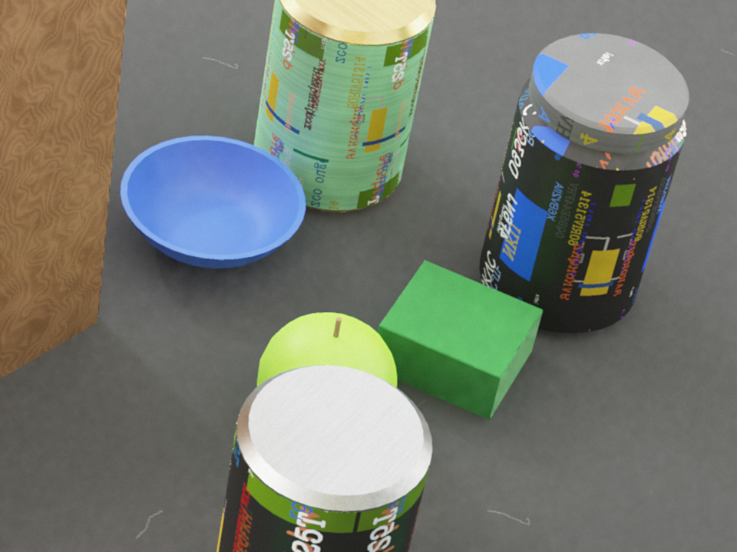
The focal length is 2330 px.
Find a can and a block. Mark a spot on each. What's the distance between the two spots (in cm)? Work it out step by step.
Can: pixel (343, 95), depth ≈ 107.2 cm
Block: pixel (459, 338), depth ≈ 103.5 cm
Gap in the image plane ≈ 12.3 cm
Depth gap = 107.2 − 103.5 = 3.7 cm
Straight-line distance = √(gap in the image plane² + depth gap²) = √(12.3² + 3.7²) = 12.8 cm
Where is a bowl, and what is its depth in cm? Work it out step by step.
Position in the image: (213, 201)
Edges: (122, 202), (305, 202)
Span in the image = 305 − 122 = 183 px
True span ≈ 8.6 cm
Depth = focal length × true span / span in the image = 2330 × 8.6 / 183 = 109.5 cm
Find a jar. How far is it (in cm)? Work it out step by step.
Position in the image: (585, 179)
Edges: (542, 309), (626, 38)
Span in the image = √((626 − 542)² + (309 − 38)²) = 284 px
True span ≈ 12.9 cm
Depth = focal length × true span / span in the image = 2330 × 12.9 / 284 = 105.8 cm
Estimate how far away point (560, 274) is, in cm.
105.5
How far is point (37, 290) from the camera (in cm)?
99.7
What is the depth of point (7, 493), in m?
0.968
